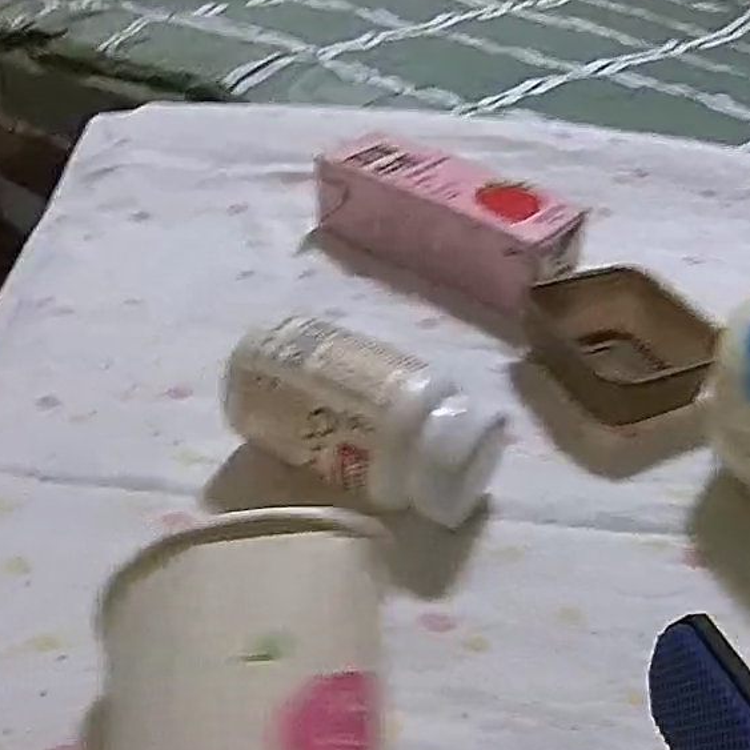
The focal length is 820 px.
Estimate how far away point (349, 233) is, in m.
0.39
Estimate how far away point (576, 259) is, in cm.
35.6
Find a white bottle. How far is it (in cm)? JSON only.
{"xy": [345, 408], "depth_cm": 24.4}
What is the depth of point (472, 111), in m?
1.02
